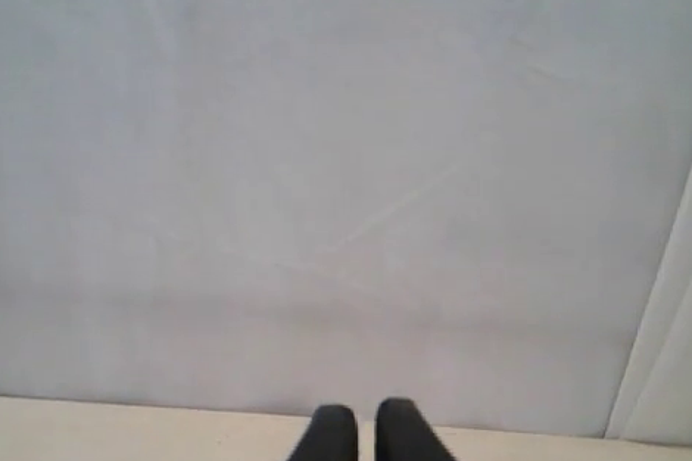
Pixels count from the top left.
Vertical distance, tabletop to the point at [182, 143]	10.4 in
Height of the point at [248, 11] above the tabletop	15.0 in
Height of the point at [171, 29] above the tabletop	14.2 in
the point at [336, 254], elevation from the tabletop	6.7 in
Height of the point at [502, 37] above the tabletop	14.9 in
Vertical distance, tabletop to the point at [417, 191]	9.3 in
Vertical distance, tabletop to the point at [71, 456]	0.0 in
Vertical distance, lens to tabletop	13.0 in
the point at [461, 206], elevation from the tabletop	8.9 in
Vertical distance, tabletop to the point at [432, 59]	14.0 in
